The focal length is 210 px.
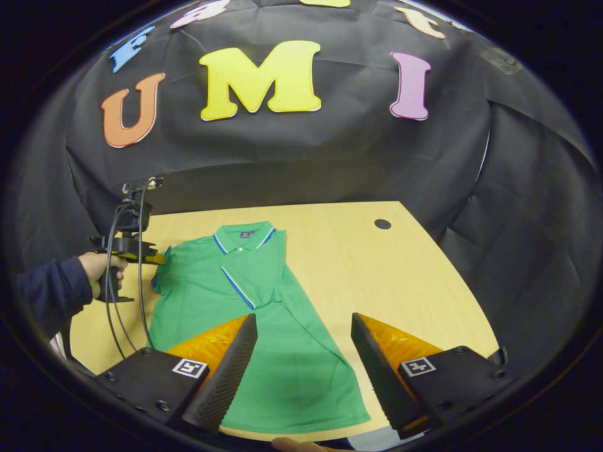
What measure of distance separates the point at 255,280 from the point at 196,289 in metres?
0.146

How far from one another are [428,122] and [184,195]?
88.1 centimetres

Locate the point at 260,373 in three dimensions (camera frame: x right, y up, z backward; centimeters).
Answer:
(-6.8, -27.3, -24.0)

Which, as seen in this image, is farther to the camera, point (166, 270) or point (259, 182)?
point (259, 182)

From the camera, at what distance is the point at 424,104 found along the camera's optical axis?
0.434 meters

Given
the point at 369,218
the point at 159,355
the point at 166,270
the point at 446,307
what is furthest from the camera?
the point at 369,218

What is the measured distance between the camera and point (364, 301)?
0.368 meters

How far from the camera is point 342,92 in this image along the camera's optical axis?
0.439 meters

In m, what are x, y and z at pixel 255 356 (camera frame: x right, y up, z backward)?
(-0.080, -0.253, -0.268)

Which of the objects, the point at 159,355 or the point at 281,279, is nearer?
the point at 159,355

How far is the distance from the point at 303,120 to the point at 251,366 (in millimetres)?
660

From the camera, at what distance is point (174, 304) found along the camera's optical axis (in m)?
0.351

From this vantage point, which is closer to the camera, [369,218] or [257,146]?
[257,146]

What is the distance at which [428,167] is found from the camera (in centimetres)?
59.1

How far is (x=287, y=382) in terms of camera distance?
226 mm

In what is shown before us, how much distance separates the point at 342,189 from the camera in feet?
2.201

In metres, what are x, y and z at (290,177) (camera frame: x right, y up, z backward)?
(-0.035, 0.174, -0.627)

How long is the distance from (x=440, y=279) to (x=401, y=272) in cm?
10.7

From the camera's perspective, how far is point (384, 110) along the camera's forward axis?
1.542 feet

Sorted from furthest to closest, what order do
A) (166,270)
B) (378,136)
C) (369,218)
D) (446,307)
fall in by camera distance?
(369,218), (378,136), (166,270), (446,307)

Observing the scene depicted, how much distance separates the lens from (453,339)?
0.808 ft

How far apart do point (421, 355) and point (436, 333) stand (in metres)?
0.328

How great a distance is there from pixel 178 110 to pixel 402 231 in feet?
2.657
